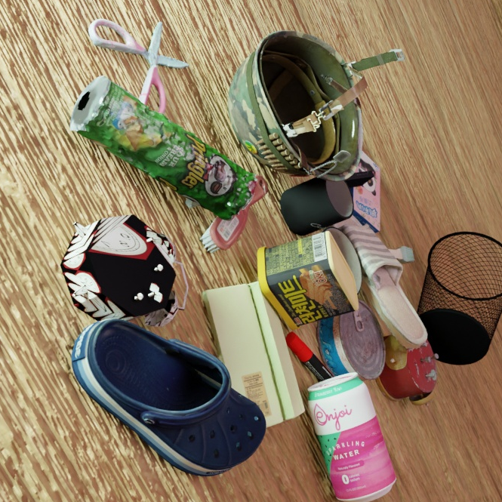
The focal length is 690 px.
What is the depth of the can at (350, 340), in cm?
108.9
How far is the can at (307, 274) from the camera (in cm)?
95.0
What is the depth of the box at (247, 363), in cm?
89.7
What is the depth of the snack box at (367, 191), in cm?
127.9
